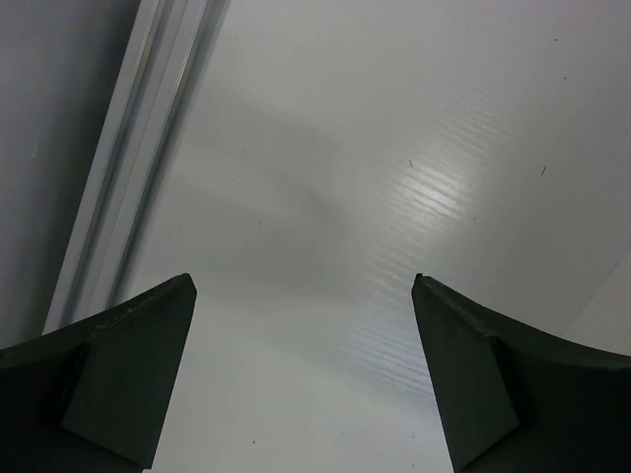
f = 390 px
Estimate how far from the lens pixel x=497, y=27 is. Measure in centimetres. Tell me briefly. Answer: Maybe 18.8 centimetres.
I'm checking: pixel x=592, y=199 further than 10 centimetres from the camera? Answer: yes
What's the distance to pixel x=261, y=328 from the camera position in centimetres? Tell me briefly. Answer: Estimated at 22.7 centimetres.
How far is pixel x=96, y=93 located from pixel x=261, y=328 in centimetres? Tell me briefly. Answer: Close to 15.7 centimetres.
